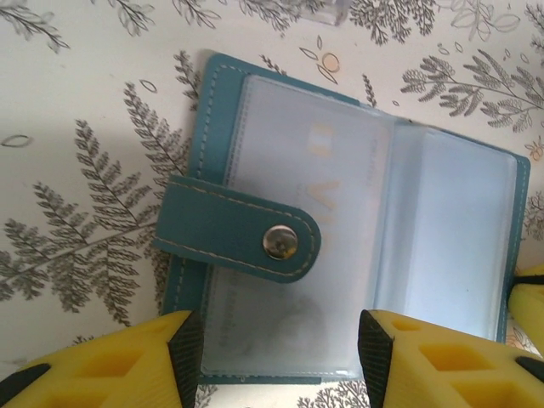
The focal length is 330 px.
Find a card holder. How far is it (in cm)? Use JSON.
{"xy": [284, 144], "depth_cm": 11.2}
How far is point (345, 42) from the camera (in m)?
0.130
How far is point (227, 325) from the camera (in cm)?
10.6
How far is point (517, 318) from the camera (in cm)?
15.2
